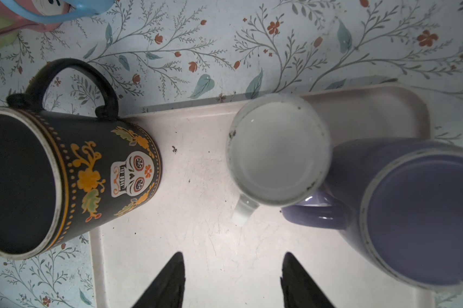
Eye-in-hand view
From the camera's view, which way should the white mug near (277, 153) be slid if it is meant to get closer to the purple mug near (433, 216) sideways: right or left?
right

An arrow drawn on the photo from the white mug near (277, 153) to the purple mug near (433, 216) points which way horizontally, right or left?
right

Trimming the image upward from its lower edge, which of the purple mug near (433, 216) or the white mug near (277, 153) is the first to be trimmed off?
the purple mug

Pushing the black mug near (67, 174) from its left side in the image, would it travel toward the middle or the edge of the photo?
the middle

